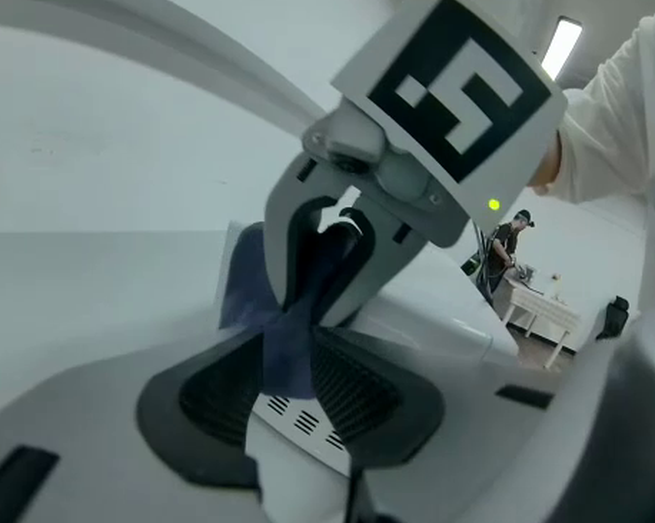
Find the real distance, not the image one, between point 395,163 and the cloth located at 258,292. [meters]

Straight line: 0.125 meters.

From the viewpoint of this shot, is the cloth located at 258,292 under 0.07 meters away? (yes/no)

no

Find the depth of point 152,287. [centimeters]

Somewhere near 41.4 centimeters.

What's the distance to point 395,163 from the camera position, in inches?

It's roughly 4.6 inches from the lens.

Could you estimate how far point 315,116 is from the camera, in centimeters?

I'd say 106.0 centimeters.

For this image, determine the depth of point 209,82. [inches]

The depth is 21.5 inches.

